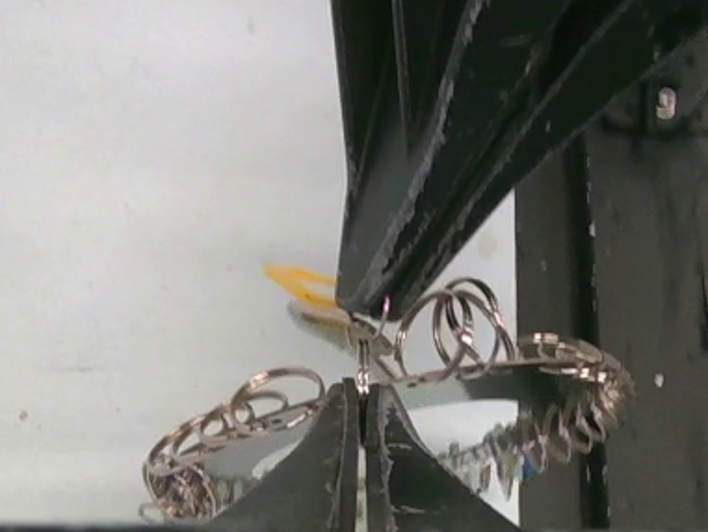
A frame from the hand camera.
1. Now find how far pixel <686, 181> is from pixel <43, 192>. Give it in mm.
370 mm
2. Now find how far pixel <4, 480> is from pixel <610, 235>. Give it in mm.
342 mm
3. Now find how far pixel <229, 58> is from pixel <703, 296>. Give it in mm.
313 mm
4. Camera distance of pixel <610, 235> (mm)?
406 mm
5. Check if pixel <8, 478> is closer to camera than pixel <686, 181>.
yes
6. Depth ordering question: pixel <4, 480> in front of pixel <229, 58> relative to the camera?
yes
